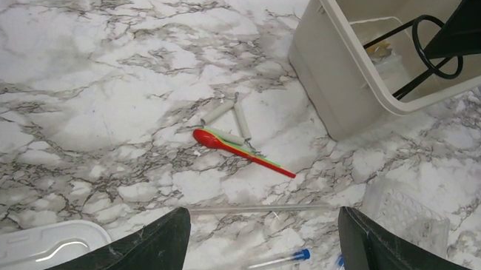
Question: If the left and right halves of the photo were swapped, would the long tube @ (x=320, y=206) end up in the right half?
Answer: No

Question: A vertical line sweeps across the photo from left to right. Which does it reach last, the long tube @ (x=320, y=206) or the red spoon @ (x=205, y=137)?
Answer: The long tube

